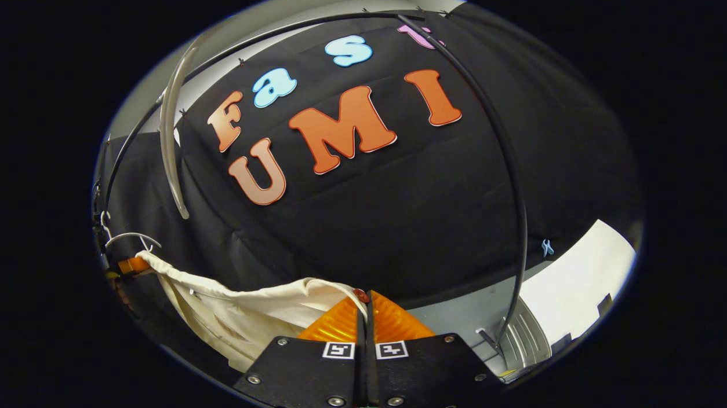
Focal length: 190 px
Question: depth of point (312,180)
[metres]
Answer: 0.751 metres.

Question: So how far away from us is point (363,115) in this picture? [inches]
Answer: 25.1 inches.

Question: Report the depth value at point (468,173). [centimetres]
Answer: 64.8 centimetres.

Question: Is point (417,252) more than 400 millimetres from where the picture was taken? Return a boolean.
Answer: True

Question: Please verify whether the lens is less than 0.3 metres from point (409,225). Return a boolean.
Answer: False

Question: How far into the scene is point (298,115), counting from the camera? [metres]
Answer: 0.656 metres.

